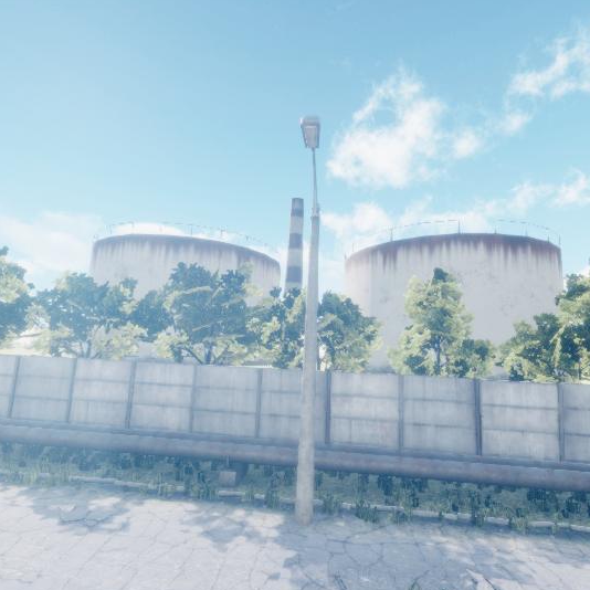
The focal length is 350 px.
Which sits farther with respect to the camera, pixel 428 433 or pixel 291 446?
pixel 428 433

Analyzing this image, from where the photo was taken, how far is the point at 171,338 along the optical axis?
17.5 m

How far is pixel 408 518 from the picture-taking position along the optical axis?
9.69m

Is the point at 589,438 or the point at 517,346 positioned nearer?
the point at 589,438

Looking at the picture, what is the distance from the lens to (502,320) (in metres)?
71.7

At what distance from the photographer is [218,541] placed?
27.3 feet

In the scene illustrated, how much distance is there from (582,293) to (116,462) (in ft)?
85.4

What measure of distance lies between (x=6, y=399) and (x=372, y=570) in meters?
17.5

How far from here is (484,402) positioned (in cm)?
1357

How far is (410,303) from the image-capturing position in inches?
692

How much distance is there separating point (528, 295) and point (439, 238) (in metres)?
21.7

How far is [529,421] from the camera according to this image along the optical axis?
43.6 feet

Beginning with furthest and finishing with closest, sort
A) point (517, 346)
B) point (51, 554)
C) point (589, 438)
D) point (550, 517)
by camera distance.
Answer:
1. point (517, 346)
2. point (589, 438)
3. point (550, 517)
4. point (51, 554)

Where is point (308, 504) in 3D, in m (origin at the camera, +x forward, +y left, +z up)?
(9.37, -0.37, -5.58)

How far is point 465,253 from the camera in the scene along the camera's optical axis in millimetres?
74678

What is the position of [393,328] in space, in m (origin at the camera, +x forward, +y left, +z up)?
(79.25, -22.29, -7.68)

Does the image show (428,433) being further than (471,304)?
No

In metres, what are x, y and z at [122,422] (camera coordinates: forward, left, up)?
(15.54, 7.57, -5.61)

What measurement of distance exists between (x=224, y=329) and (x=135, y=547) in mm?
10338

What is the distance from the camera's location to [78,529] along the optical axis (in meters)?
8.63

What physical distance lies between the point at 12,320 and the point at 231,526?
20.2m

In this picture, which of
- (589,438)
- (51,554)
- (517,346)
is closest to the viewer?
(51,554)

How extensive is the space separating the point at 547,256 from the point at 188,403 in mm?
87250
